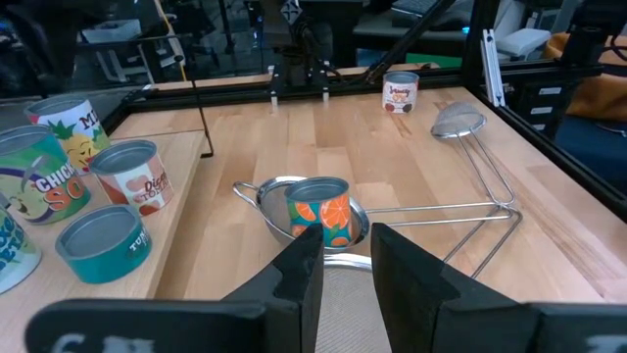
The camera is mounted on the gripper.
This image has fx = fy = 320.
Question: Any idea how far the orange-labelled can near (x=320, y=212) is from the surface at (x=517, y=292)?
A) 194 millimeters B) 125 millimeters C) 81 millimeters
Answer: A

Question: What's the distance between the surface at (x=326, y=265) and the surface at (x=35, y=279)?
A) 491 millimeters B) 252 millimeters
Answer: B

Question: How far off is the orange-labelled can near (x=320, y=212) from whoever took this picture?
A) 295 millimeters B) 577 millimeters
Answer: A

Question: Tell me whether the surface at (x=35, y=279) is closer to the camera than the surface at (x=375, y=46).
A) Yes B) No
Answer: A

